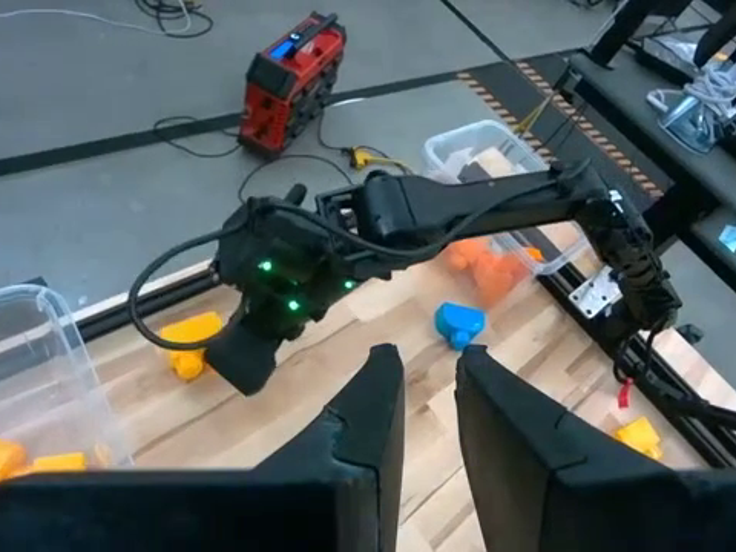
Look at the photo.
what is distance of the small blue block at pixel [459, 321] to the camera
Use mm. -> I'd estimate 693 mm.
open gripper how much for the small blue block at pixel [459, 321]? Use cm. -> It's about 6.4 cm across.
